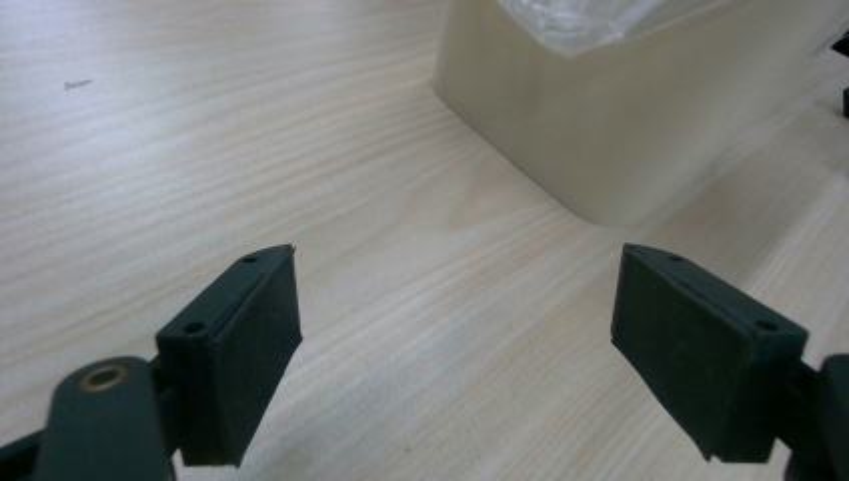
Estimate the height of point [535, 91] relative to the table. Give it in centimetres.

Approximately 4.1 cm

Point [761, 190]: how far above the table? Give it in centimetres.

Approximately 0.0 cm

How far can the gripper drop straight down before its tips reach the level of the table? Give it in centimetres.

Approximately 4.8 cm

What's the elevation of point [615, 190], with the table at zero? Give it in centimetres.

Approximately 2.2 cm

